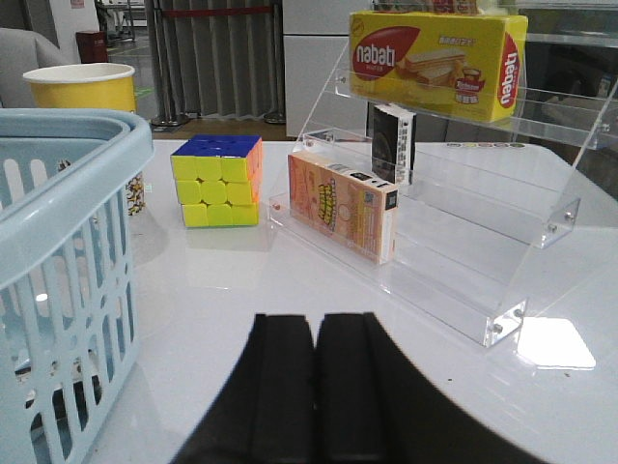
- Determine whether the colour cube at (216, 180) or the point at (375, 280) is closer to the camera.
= point at (375, 280)
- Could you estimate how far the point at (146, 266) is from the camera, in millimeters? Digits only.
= 501
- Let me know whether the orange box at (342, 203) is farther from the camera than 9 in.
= yes
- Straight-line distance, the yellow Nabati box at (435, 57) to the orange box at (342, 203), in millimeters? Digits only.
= 170
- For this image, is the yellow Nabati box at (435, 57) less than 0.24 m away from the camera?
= no
